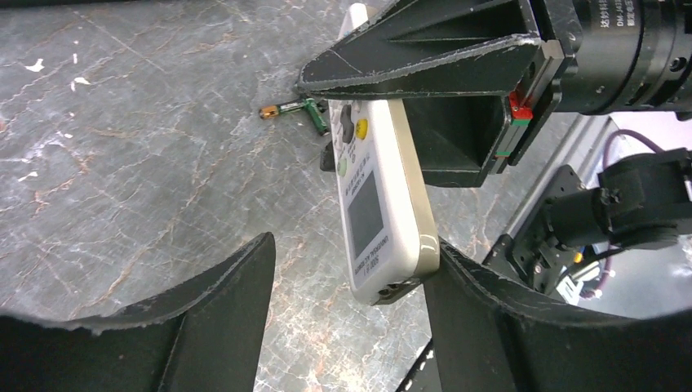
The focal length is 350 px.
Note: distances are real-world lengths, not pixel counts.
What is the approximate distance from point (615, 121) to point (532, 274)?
0.408m

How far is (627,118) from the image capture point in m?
0.601

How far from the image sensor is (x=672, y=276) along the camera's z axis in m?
0.549

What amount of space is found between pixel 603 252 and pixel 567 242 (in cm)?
6.0

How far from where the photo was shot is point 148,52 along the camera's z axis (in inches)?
10.64

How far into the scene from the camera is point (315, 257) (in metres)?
0.288

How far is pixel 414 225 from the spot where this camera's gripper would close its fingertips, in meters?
0.049

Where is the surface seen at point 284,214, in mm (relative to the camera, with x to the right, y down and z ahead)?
(-54, 14, 285)

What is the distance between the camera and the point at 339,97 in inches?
5.13

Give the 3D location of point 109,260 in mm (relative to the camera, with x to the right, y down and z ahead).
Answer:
(-154, 40, 223)

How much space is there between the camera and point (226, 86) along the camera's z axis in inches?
11.52

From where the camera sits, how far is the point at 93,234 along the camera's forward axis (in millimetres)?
222

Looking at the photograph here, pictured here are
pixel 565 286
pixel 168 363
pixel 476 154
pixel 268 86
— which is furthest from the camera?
pixel 565 286

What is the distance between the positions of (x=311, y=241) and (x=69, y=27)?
233mm

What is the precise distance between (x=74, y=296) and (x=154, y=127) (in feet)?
0.402

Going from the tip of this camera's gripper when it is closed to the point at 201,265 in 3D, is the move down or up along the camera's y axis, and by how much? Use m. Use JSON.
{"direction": "down", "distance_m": 0.029}

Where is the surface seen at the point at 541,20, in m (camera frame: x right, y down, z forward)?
(0.072, -0.067, 0.133)

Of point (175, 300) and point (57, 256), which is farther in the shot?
point (57, 256)

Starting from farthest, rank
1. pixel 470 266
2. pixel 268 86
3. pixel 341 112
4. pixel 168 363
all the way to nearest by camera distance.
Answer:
1. pixel 268 86
2. pixel 341 112
3. pixel 470 266
4. pixel 168 363

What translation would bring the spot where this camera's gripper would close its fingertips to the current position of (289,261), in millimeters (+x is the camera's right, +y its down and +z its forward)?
(-47, 32, 128)

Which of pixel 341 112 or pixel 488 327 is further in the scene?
pixel 341 112

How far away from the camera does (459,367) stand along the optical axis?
0.312 feet

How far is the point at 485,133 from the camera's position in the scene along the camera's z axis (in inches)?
6.39

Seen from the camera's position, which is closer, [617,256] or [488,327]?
[488,327]

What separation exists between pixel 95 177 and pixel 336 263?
18.3 cm

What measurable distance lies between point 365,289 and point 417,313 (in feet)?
0.712

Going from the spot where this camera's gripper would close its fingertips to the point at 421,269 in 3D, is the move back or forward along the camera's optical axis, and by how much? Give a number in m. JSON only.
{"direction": "back", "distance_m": 0.045}
